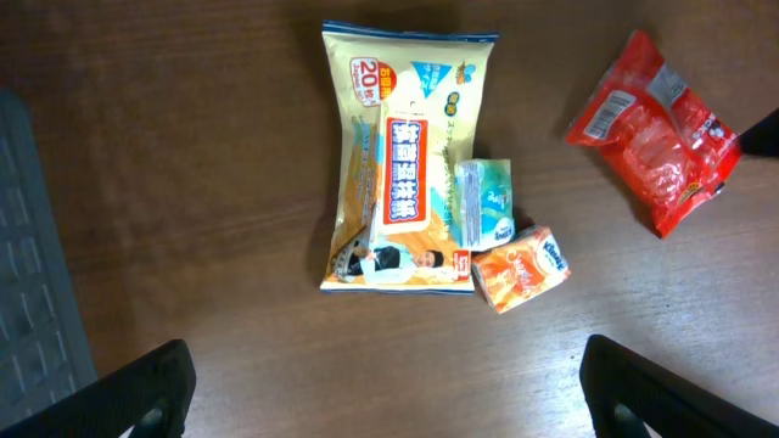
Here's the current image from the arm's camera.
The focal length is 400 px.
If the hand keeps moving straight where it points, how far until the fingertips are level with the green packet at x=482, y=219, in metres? 0.214 metres
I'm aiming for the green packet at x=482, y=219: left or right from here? right
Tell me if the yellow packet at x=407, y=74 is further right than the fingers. yes
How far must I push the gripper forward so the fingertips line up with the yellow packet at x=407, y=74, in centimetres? 24.0 centimetres
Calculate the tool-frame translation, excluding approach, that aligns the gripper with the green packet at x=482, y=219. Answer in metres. right by 0.074 metres / down by 0.067 metres
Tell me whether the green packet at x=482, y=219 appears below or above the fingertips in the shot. above
